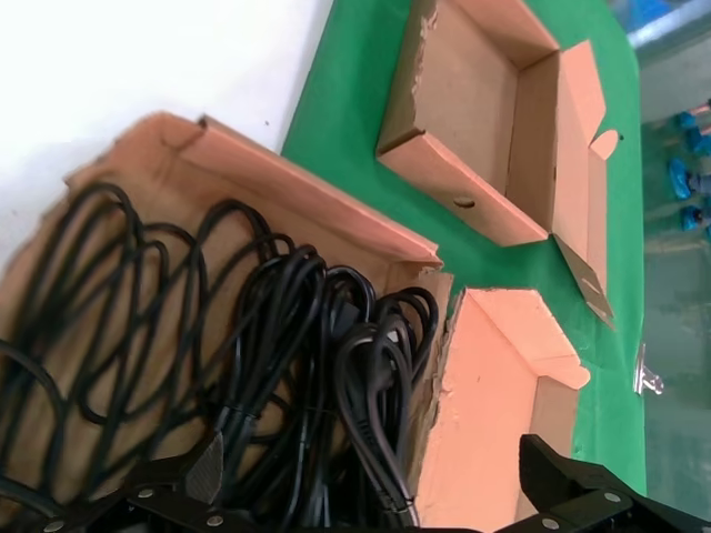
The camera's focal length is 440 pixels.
Which one is less deep in the scene, the point at (291, 458) or the point at (673, 398)? Tell me briefly.
Answer: The point at (291, 458) is closer.
Which one is less deep in the scene, the point at (74, 221) or the point at (680, 233)? Tell me briefly.
Answer: The point at (74, 221) is closer.
Which one is less deep in the scene, the point at (76, 113) or the point at (690, 269)? Tell me briefly.
Answer: The point at (76, 113) is closer.
Report the depth value at the point at (566, 143). I need it in meters. Tell me briefly.
Answer: The depth is 0.522 m.
What distance separates the point at (680, 233) from the point at (291, 458) in meters? Tell me briefly.
Answer: I get 3.490 m.
